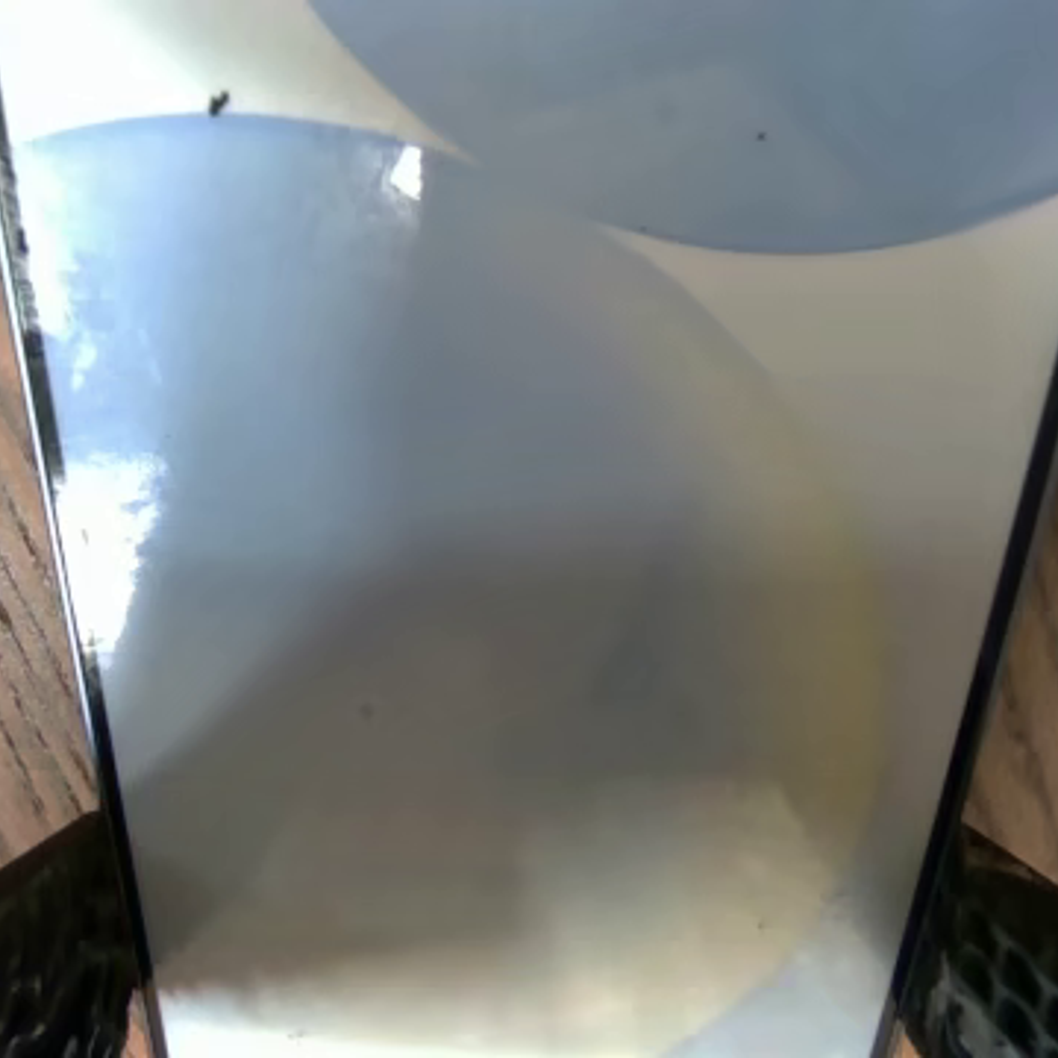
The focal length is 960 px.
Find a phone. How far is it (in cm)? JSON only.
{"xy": [553, 307], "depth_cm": 6.7}
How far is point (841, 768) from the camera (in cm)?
8.1
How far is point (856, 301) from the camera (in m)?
0.066
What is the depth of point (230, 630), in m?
0.076
